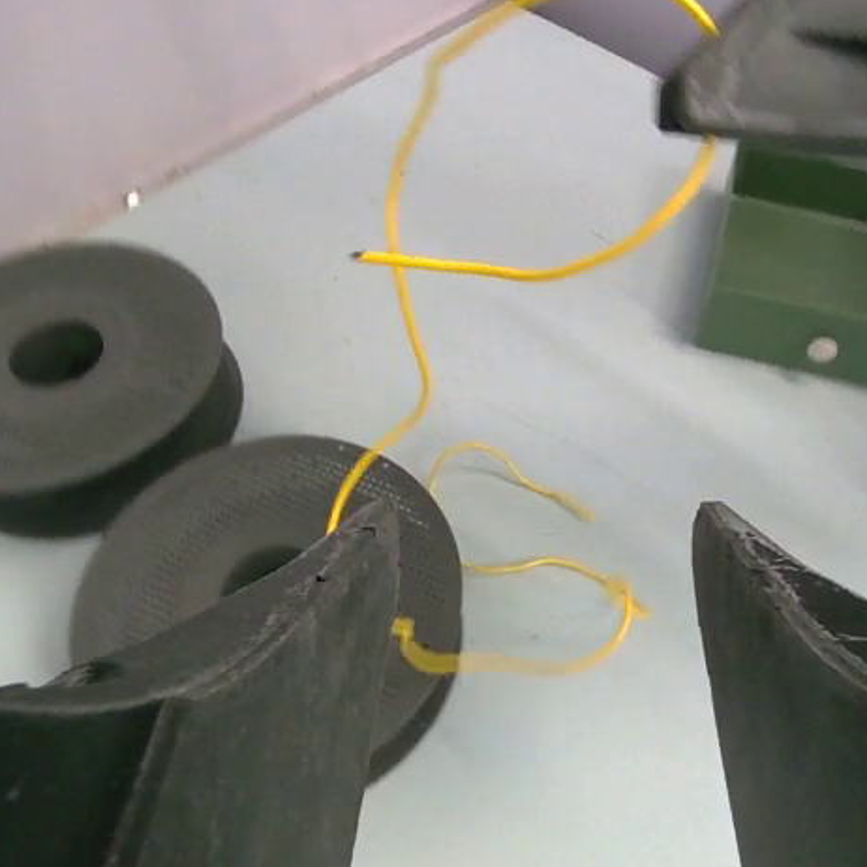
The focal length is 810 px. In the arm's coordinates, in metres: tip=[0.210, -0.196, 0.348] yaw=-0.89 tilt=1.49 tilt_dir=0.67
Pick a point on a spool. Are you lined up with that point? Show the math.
Spool: at (224, 548)
Spot straight below the gripper: (509, 830)
Gap right in the image ≈ -0.160 m
Gap up in the image ≈ 0.125 m
Image right, in the arm's axes = (cos(yaw), sin(yaw)) = (cos(-0.89), sin(-0.89)) = (0.629, -0.777)
Image up, in the arm's axes = (-sin(yaw), cos(yaw)) = (0.777, 0.629)
Move = gap right * image right + gap up * image up = -0.160 * (0.629, -0.777) + 0.125 * (0.777, 0.629) = (-0.004, 0.203) m
Goal = tip + move = (0.210, -0.196) + (-0.004, 0.203) = (0.206, 0.007) m
Distance to move = sqrt((-0.004)^2 + 0.203^2) = 0.203 m
Lined up (within 0.02 m)? 0.203 >= 0.02, so no
